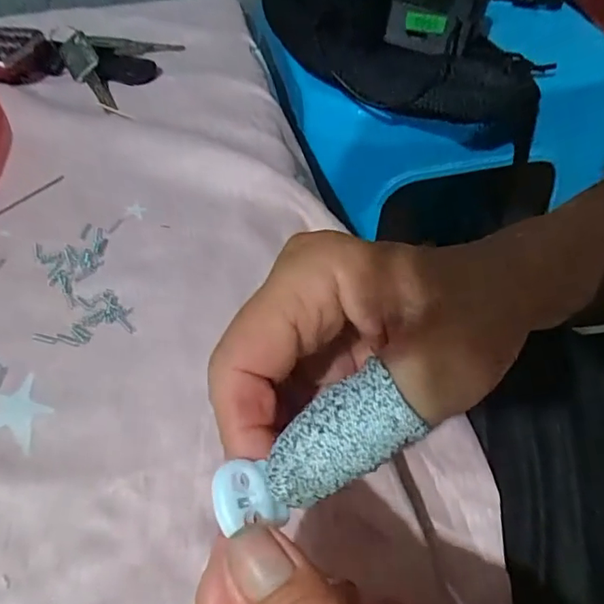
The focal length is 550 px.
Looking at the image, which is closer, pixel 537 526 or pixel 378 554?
pixel 378 554

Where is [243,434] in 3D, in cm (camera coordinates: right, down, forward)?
(-1.6, 3.7, 15.3)

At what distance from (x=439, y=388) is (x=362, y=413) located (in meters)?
0.02

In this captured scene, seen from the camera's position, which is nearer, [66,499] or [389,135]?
[66,499]

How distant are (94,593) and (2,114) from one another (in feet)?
1.00

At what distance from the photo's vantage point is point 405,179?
45.6 centimetres

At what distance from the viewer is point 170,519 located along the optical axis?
209 millimetres

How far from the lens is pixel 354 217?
0.47 m

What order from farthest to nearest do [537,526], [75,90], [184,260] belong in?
[75,90], [184,260], [537,526]

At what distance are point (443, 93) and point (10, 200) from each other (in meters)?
0.30

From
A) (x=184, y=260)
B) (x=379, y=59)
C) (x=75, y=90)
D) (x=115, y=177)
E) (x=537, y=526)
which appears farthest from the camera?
(x=379, y=59)

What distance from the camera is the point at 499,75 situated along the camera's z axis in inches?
15.97

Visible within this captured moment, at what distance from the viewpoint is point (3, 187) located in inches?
12.82

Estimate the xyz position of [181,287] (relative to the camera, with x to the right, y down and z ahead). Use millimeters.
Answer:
(-62, -8, 282)

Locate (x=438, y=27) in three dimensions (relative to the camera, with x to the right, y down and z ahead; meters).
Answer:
(0.105, -0.212, 0.421)

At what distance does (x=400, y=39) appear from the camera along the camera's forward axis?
1.410 feet

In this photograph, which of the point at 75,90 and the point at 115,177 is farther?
the point at 75,90

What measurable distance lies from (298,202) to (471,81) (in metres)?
0.19

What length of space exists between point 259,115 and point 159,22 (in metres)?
0.15

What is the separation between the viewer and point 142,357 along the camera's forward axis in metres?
0.26

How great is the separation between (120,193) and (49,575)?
0.21 metres

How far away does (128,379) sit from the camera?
24.7cm

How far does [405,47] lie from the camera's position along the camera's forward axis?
431 millimetres
